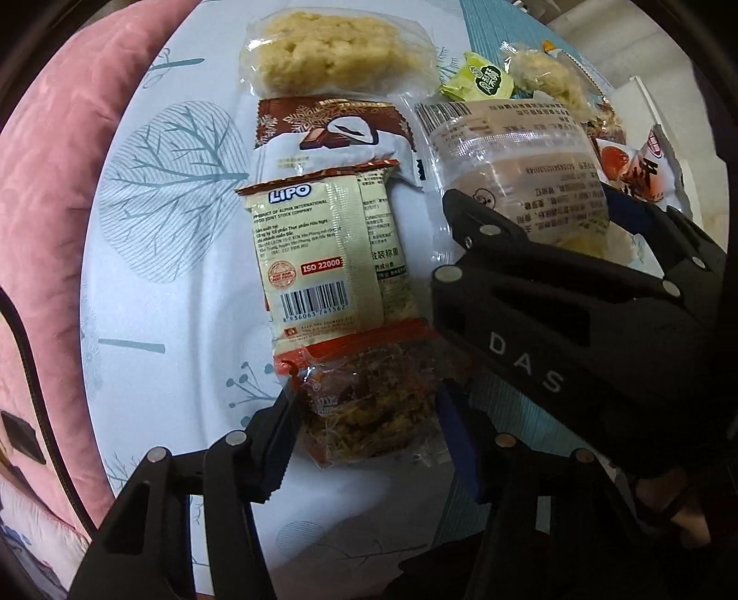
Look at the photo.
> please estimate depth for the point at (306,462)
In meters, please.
0.128 meters
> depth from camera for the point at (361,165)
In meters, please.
0.109 meters
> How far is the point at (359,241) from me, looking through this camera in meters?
0.111 meters
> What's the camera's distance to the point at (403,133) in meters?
0.116 meters
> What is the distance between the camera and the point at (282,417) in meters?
0.090 meters
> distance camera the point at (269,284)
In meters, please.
0.108 meters
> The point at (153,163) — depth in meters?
0.097 meters
